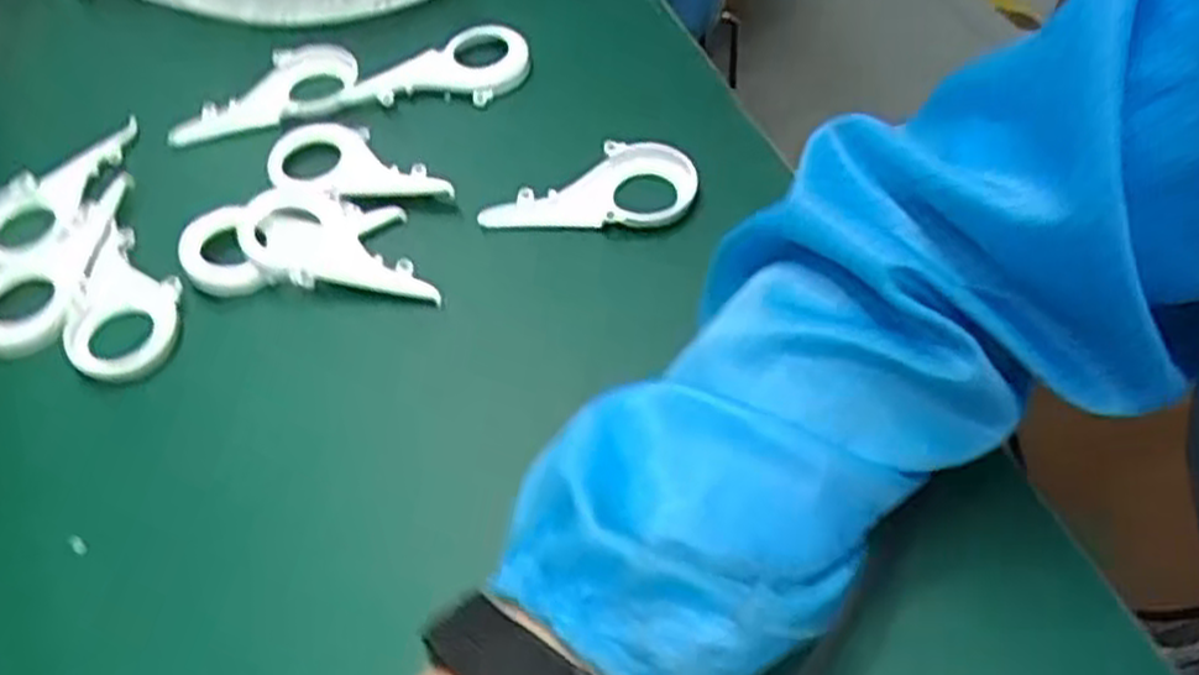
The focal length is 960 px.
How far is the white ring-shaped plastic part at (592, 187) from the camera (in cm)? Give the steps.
Opposite edges: (479, 212), (687, 212)
Real size: about 9.4 cm
Apparent size = 687 - 479 = 208 px
Depth = focal length * real size / apparent size = 960 * 9.4 / 208 = 43.4 cm
